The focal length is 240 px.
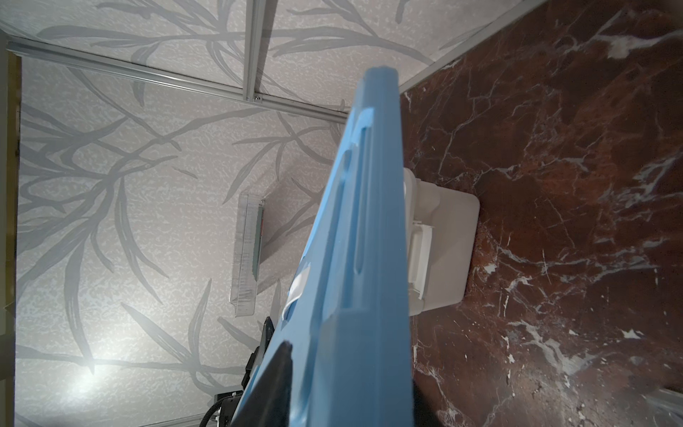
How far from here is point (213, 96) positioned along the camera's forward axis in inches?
30.42

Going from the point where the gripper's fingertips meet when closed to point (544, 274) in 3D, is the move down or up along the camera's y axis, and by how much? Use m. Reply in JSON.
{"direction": "down", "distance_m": 0.025}

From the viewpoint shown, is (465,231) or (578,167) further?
(465,231)

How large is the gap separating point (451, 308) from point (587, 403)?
0.648 feet

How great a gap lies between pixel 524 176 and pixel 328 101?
64.2 cm

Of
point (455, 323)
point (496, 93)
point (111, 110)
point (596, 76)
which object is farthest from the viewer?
point (111, 110)

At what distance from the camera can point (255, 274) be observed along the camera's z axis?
0.760m

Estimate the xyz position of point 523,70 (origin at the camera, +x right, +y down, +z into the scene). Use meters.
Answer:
(0.285, -0.203, 0.358)

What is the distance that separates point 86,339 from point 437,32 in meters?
1.177

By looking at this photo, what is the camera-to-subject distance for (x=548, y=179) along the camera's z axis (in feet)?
1.060

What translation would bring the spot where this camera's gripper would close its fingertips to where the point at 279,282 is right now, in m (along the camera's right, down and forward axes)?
(-0.197, 0.182, 0.798)

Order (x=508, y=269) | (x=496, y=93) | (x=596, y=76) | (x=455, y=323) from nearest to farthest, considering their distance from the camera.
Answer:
1. (x=596, y=76)
2. (x=508, y=269)
3. (x=496, y=93)
4. (x=455, y=323)

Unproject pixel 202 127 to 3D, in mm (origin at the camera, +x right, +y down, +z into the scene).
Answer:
(-415, -264, 770)

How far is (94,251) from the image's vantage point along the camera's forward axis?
2.286 ft

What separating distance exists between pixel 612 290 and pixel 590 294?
0.064ft

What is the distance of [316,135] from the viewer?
0.900m

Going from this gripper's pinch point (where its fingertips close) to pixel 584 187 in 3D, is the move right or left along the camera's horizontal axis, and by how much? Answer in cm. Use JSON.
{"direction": "right", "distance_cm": 30.4}

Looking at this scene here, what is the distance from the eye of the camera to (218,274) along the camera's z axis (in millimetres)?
820

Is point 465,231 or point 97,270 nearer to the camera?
point 465,231

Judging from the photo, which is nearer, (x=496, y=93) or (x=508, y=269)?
(x=508, y=269)

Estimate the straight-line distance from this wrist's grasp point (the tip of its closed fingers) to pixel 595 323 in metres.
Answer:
0.361

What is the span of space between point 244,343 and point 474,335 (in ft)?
2.484

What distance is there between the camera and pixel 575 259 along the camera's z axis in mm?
295

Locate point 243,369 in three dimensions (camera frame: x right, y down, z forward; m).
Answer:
(-0.323, 0.522, 0.870)

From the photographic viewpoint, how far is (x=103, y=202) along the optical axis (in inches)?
27.41

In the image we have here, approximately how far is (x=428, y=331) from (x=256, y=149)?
72.0 centimetres

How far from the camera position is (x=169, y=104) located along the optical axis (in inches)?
28.87
